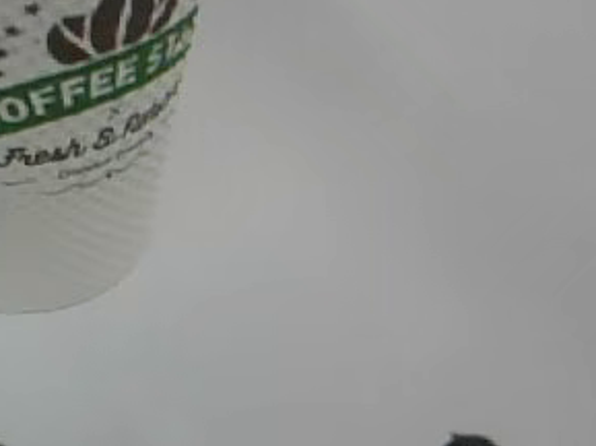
Please tell me the depth of pixel (21, 420) as seen from the camera. Give it in cm. No need to be exact. Number only.
19
If you measured straight from pixel (380, 157) to pixel (238, 347) with a ruler, what would you get? Give it in cm. No need to be exact. Number only.
7
Tell me: pixel (192, 108) or pixel (446, 314), which is nearer the camera?
pixel (446, 314)
Depth of pixel (256, 79) from the viewer? Give it in cm. No need to be exact. Number only.
28
What's the range from the camera to pixel (380, 157)? Give it in cm. No need to be exact. Number only.
26
